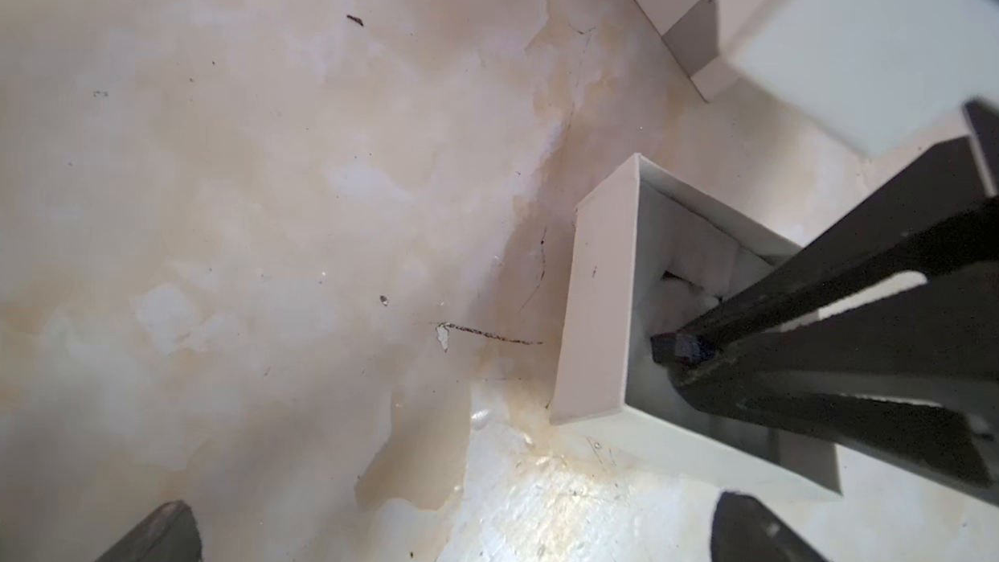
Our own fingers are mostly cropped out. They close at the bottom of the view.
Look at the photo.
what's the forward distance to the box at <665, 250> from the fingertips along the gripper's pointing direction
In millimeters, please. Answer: approximately 84 millimetres
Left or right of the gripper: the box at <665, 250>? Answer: right
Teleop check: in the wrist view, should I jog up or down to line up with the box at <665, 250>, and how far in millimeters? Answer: 6 millimetres up
